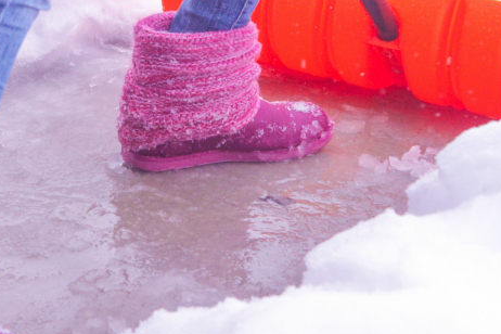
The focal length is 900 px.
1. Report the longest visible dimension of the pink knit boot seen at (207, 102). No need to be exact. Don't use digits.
one foot
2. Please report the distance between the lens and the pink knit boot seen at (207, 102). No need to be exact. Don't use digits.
four feet
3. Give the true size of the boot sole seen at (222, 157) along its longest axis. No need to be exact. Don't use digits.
one foot
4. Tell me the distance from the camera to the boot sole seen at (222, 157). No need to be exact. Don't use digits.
four feet
